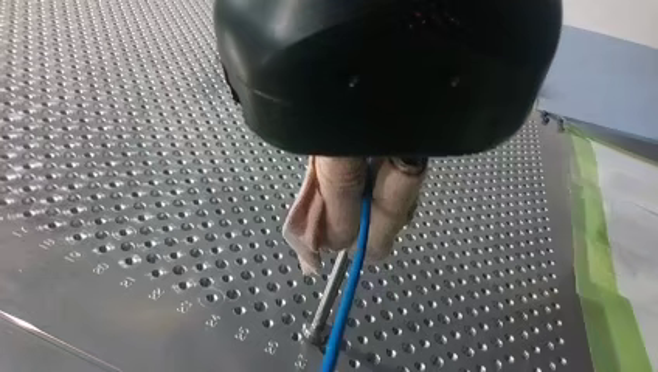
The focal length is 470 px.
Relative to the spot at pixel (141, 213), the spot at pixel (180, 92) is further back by one hundred sixty-eight millimetres.
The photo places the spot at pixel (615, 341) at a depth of three hundred seventy-six millimetres.
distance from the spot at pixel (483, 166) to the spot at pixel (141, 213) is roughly three hundred ninety-four millimetres
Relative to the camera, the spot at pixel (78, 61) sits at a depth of five hundred twelve millimetres.
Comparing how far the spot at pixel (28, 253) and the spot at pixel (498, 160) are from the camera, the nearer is the spot at pixel (28, 253).
